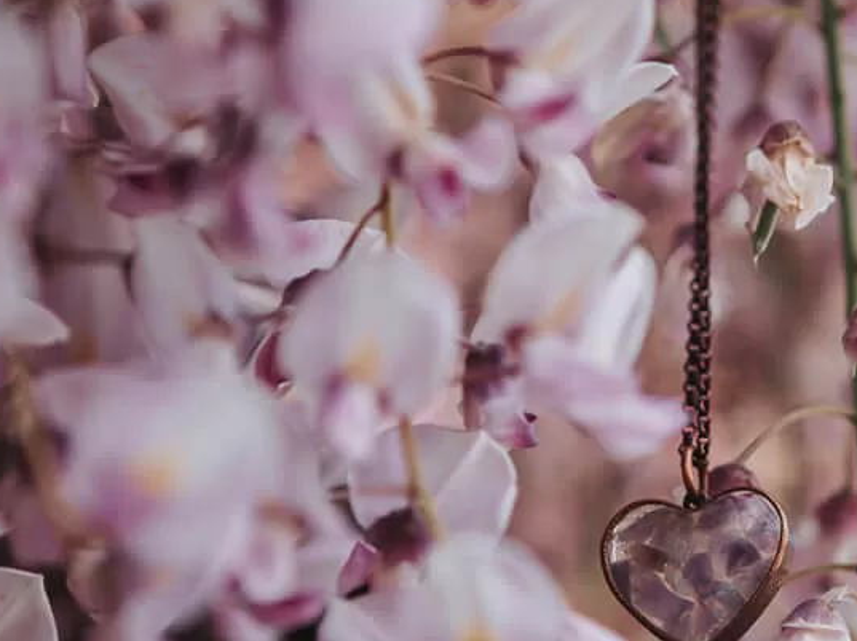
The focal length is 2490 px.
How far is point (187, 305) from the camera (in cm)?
25.9
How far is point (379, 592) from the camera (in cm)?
25.5
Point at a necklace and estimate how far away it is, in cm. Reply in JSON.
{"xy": [723, 528], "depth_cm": 29.2}
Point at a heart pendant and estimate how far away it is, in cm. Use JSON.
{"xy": [698, 568], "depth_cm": 29.0}
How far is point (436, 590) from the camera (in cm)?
24.7
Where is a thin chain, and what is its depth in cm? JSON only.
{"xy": [704, 166], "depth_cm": 30.6}
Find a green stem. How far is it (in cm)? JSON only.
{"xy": [849, 294], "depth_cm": 30.9}
